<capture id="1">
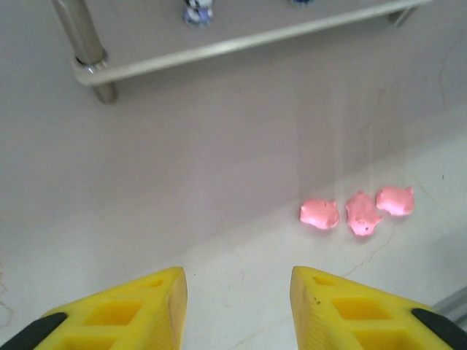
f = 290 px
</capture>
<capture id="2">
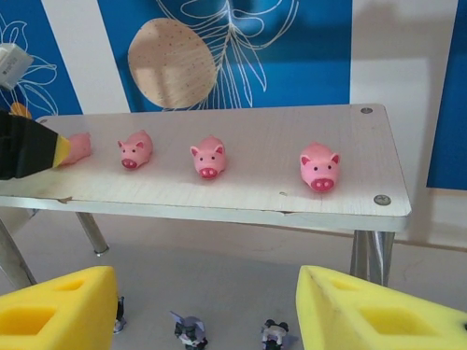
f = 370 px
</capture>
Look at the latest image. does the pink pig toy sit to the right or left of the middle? left
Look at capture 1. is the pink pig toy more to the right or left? right
